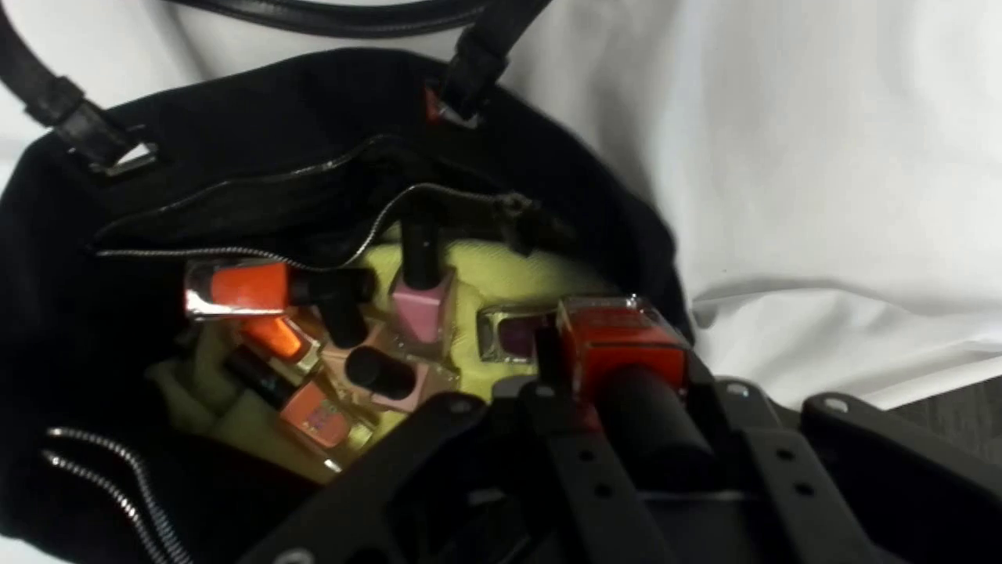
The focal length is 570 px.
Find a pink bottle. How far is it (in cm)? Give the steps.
Position in the image: (423, 291)
Edge pixels: (391, 288), (454, 288)
Size in pixels = 454 − 391 = 63 px
Real size ≈ 2.9 cm
Depth = focal length × real size ÷ size in pixels = 570 × 2.9 ÷ 63 = 26.2 cm
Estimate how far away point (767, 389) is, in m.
0.33
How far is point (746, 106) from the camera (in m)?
0.29
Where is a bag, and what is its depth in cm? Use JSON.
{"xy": [262, 163], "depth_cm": 22.5}
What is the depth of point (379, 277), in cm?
27.5
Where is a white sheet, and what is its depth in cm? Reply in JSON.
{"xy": [794, 118], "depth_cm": 29.2}
